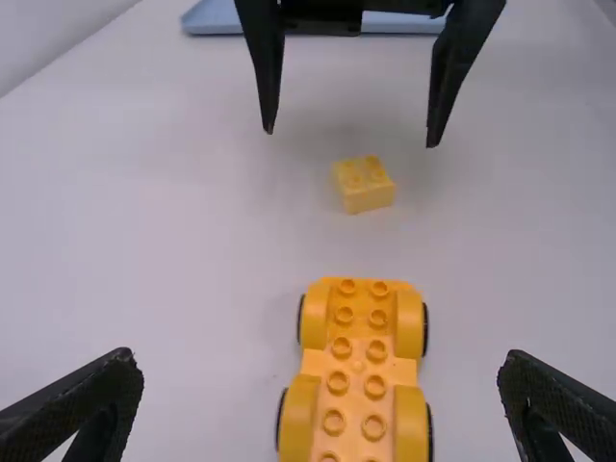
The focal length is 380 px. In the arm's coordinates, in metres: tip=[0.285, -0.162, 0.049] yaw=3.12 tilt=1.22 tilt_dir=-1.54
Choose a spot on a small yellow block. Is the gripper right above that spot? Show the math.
Small yellow block: pixel (370, 201)
Spot straight below the gripper: (343, 446)
Error right in the image ≈ 0.025 m
Error up in the image ≈ 0.150 m
Image right, in the arm's axes = (cos(yaw), sin(yaw)) = (cos(3.12), sin(3.12)) = (-1.000, 0.022)
Image up, in the arm's axes = (-sin(yaw), cos(yaw)) = (-0.022, -1.000)
Move = error right × image right + error up × image up = 0.025 × (-1.000, 0.022) + 0.150 × (-0.022, -1.000) = (-0.028, -0.149) m
New position = tip + move = (0.285, -0.162) + (-0.028, -0.149) = (0.257, -0.311) m
Length of the move = √((-0.028)² + (-0.149)²) = 0.152 m
Lined up (within 0.02 m)? 0.152 ≥ 0.02, so no
